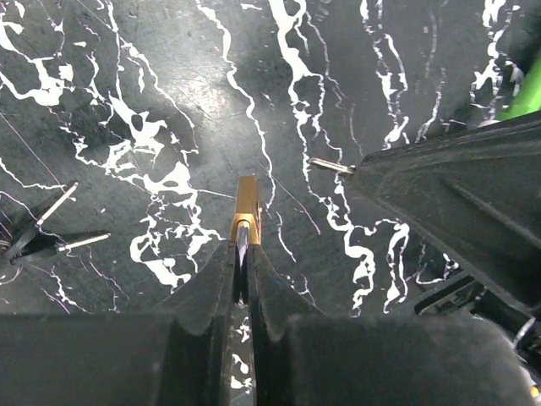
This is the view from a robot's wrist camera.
the spot at [455, 188] vs the spot at [129, 259] closest	the spot at [455, 188]
camera range to the spot at [365, 310]	0.371 m
depth of the spot at [480, 111]	0.301 m
